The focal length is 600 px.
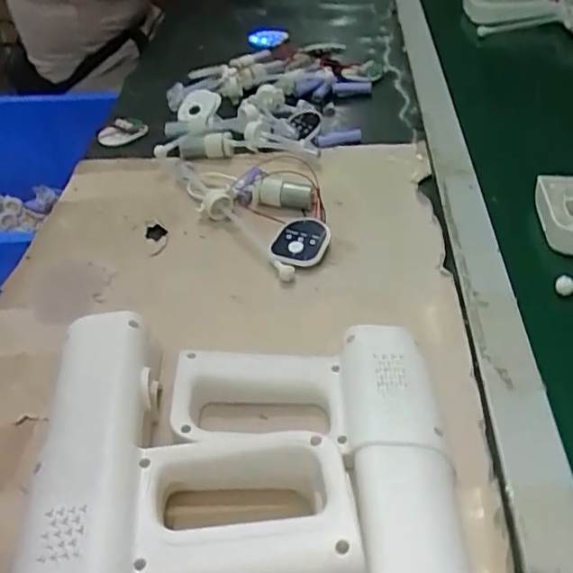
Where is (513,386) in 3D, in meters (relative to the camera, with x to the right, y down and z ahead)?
(0.161, 0.071, 0.428)

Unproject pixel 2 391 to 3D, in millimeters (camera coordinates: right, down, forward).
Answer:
(-214, 79, 456)

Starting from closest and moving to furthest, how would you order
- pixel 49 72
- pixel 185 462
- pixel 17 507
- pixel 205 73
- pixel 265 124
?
pixel 185 462, pixel 17 507, pixel 265 124, pixel 205 73, pixel 49 72

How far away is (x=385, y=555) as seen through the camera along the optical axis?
1.058 ft

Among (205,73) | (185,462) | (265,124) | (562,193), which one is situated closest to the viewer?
(185,462)

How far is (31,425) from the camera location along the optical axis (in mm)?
435

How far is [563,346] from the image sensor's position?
1.778 ft

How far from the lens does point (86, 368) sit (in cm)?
43.1

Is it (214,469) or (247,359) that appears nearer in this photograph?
(214,469)

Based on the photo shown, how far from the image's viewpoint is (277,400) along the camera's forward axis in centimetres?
42.9

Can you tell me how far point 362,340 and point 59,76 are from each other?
941mm

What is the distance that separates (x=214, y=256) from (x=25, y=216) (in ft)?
1.940

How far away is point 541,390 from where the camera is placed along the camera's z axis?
0.415 metres

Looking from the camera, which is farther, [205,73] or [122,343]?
[205,73]

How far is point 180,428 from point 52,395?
0.378 ft

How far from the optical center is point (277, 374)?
43.4 centimetres

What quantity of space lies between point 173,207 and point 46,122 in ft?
1.588

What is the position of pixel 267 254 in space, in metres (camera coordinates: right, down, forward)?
(-0.017, -0.029, 0.544)

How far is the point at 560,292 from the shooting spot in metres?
0.484

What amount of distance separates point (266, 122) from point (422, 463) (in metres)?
0.447

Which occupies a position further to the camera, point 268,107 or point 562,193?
point 268,107

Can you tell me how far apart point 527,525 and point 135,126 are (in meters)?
0.603

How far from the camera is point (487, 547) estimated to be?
337 millimetres
